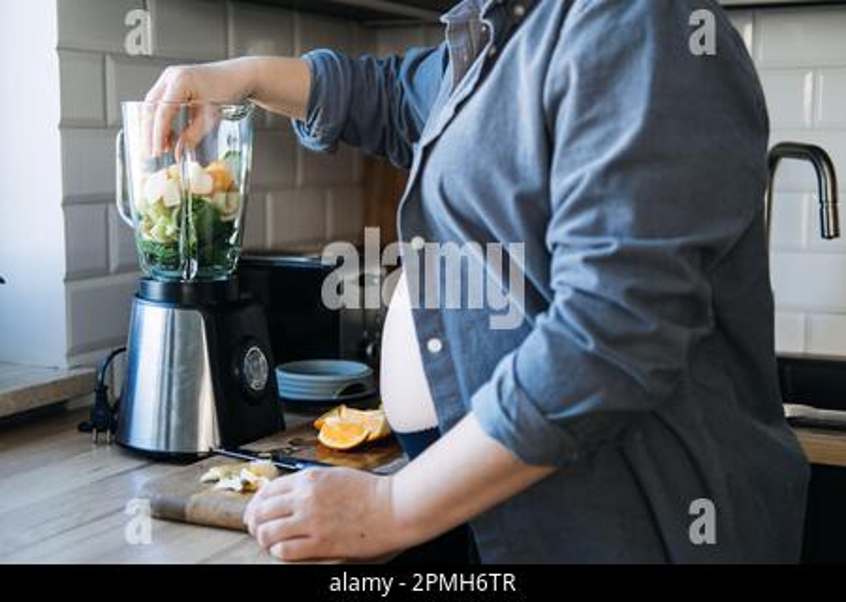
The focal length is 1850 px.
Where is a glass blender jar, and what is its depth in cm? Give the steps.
Pixel: (185, 185)
Opposite edges: (183, 104), (187, 281)
Span in pixels = sqrt((187 - 183)^2 + (281 - 104)^2) = 177 px
Physical span: about 20.2 cm
Distance from the camera = focal length * physical span / span in pixels = 1850 * 20.2 / 177 = 211.1 cm
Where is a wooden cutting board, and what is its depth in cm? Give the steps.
Pixel: (234, 505)
Opposite edges: (151, 505), (395, 443)
Span in pixels = sqrt((395 - 151)^2 + (505 - 443)^2) = 252 px
Physical span: about 25.9 cm
Distance from the camera = focal length * physical span / span in pixels = 1850 * 25.9 / 252 = 190.1 cm
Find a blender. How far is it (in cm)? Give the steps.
Pixel: (192, 283)
Opposite edges: (181, 106), (200, 452)
Span in pixels = sqrt((200 - 181)^2 + (452 - 106)^2) = 347 px
Physical span: about 39.4 cm
Distance from the camera = focal length * physical span / span in pixels = 1850 * 39.4 / 347 = 210.1 cm
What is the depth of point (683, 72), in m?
1.64
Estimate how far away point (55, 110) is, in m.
2.26
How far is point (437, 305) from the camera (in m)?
1.80
